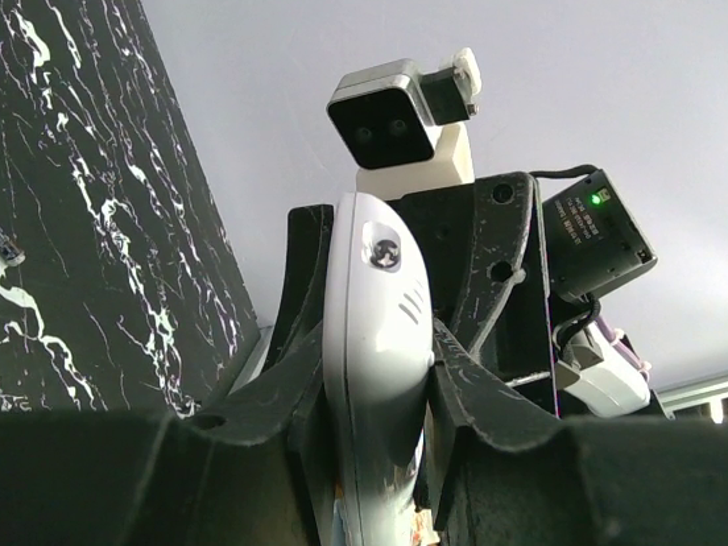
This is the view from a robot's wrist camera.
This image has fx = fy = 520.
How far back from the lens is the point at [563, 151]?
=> 28.8 inches
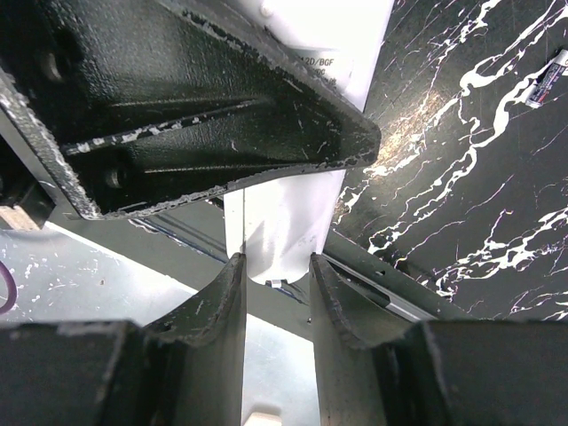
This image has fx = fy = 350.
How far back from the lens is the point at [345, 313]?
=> 3.7 inches
